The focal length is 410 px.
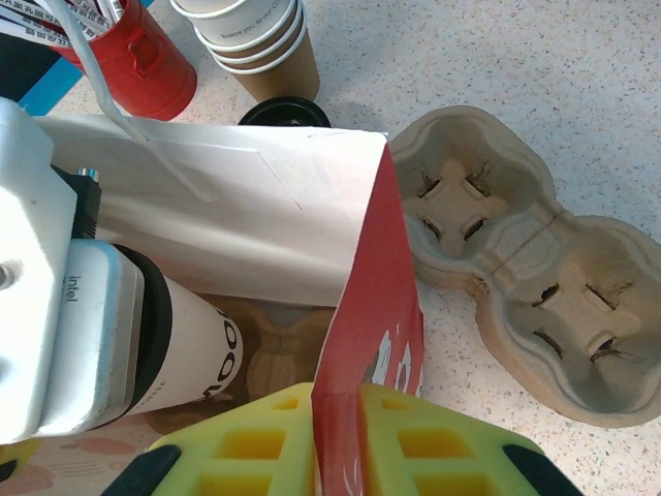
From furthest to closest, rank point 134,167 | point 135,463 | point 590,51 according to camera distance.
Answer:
point 590,51 > point 134,167 > point 135,463

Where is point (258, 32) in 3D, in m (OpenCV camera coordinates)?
(-0.055, -0.165, 0.301)

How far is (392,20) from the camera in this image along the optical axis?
425mm

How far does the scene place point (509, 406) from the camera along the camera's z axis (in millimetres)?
295

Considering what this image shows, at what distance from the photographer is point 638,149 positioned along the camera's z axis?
327mm

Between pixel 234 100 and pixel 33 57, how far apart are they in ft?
1.046

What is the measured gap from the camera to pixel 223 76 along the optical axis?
1.506 ft

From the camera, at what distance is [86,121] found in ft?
0.459

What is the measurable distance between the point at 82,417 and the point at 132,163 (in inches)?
4.08

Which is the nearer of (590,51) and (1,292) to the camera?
(1,292)

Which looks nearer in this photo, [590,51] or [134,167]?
[134,167]

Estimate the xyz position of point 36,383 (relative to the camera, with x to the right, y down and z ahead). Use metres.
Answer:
(-0.057, 0.026, 0.078)

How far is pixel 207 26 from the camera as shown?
29.4cm

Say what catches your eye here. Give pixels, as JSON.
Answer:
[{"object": "bag", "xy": [374, 310]}]

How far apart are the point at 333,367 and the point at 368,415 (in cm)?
1.2

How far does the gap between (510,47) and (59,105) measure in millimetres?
538

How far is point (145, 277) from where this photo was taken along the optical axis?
187mm

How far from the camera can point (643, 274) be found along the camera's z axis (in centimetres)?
22.4
